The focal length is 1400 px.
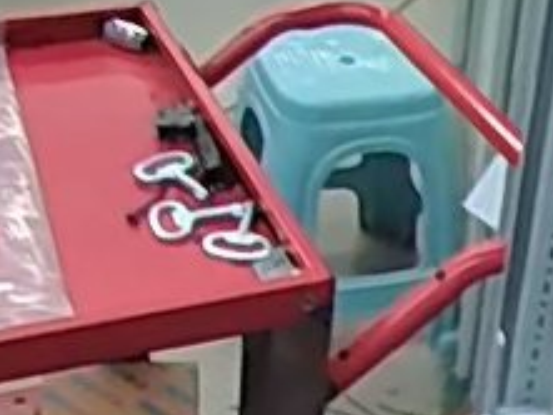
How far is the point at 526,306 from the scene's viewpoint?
810 millimetres

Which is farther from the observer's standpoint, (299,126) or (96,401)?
(299,126)

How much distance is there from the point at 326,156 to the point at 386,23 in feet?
2.925

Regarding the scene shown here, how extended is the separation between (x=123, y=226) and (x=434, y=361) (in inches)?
48.00

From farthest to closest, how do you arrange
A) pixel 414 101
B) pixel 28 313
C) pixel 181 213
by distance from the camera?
1. pixel 414 101
2. pixel 181 213
3. pixel 28 313

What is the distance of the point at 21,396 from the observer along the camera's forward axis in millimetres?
1217

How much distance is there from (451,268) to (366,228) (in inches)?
60.18

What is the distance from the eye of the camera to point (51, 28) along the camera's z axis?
1067mm

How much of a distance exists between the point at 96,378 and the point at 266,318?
1.249ft

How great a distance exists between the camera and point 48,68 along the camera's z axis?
103.4 centimetres

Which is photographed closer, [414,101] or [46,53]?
[46,53]

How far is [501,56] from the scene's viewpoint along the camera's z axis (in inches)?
106.01

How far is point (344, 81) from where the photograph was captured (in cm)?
184.6

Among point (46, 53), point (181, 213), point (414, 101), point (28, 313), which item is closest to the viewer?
point (28, 313)

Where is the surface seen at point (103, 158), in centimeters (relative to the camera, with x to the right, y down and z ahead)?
(-11.4, -3.2, 93.8)

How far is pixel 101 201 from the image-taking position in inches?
35.26

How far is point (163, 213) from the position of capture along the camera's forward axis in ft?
2.890

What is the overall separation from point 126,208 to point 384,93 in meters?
0.995

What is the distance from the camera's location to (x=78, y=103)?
0.997m

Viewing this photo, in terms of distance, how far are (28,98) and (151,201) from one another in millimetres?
181

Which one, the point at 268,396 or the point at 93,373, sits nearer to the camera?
the point at 268,396

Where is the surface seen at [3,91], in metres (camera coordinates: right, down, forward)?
(-0.188, -0.080, 0.982)

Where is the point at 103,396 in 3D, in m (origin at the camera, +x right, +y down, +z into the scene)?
(-0.137, 0.151, 1.131)
